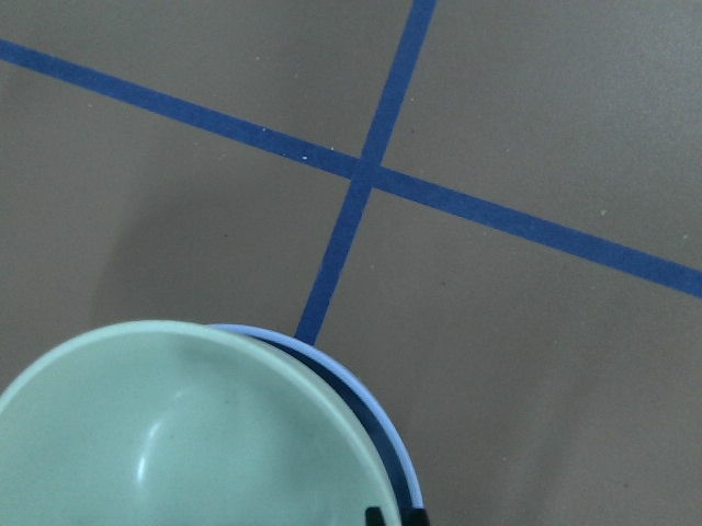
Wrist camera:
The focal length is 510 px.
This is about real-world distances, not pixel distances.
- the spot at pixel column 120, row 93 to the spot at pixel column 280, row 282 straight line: 122 millimeters
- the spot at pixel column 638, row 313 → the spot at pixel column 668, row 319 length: 11 millimeters
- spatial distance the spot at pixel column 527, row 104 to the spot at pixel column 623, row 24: 50 millimeters
